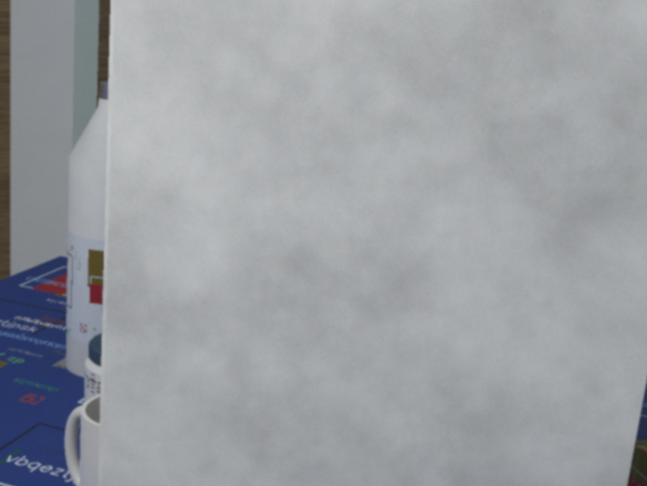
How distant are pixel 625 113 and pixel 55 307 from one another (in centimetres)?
91.8

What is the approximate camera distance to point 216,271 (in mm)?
484

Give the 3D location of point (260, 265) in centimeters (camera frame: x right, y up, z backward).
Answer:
(-3.2, -1.1, -48.1)

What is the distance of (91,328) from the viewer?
1.00 meters

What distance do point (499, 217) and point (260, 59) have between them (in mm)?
140

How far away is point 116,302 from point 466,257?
18.2 cm

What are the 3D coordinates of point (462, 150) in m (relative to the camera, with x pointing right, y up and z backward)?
(0.068, 0.045, -0.456)

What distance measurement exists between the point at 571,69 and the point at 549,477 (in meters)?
0.21

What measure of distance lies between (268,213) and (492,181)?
0.11 meters

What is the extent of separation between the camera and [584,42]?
17.25 inches

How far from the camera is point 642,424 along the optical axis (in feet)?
3.34

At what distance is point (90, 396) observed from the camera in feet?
2.72

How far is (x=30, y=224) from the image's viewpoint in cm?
256.2

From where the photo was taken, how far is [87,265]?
0.98m

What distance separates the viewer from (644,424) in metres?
1.02

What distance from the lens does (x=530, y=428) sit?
0.49 m

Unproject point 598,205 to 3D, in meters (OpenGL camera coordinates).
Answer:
(0.134, 0.018, -0.457)

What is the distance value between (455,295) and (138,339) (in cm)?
16.7
